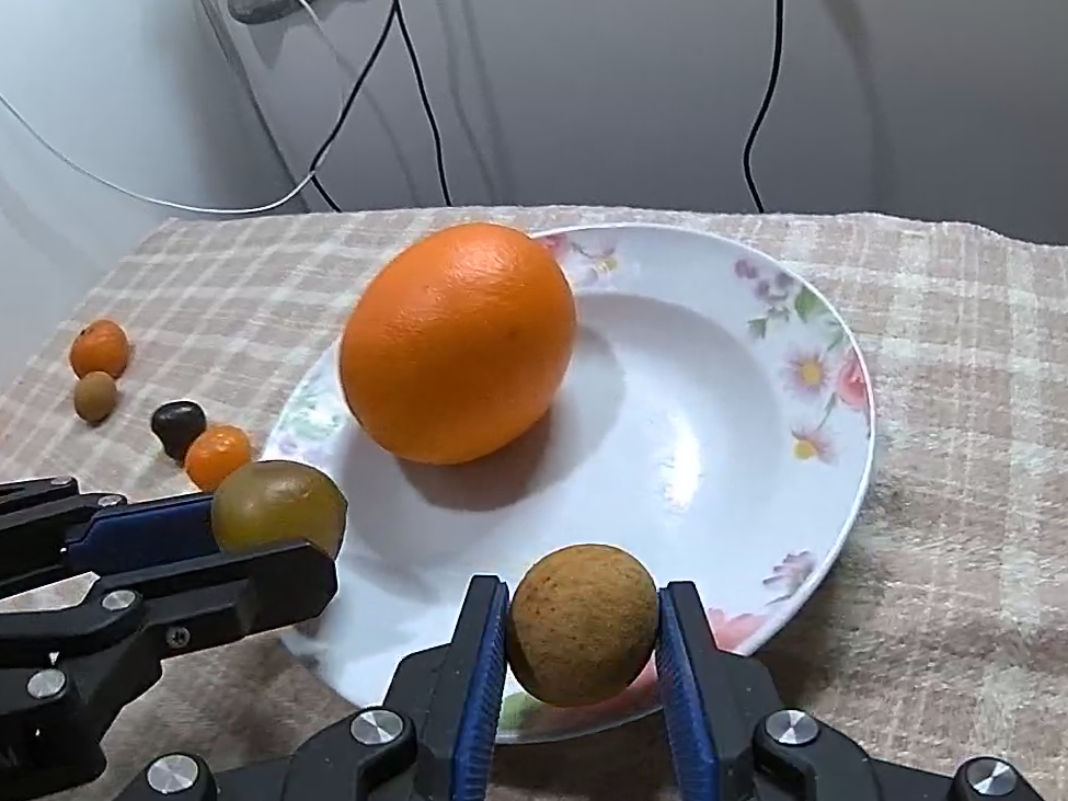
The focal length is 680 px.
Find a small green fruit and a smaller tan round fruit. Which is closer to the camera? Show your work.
Small green fruit: pixel (95, 396), depth ≈ 29.7 cm
Smaller tan round fruit: pixel (583, 622), depth ≈ 10.8 cm
Comparison: 10.8 < 29.7
Answer: smaller tan round fruit
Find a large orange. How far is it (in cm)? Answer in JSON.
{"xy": [457, 344], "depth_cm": 17.2}
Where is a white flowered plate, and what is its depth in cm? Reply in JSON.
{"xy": [723, 407], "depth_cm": 19.7}
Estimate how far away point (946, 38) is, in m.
0.297
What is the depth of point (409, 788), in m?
0.071
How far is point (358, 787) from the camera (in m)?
0.067
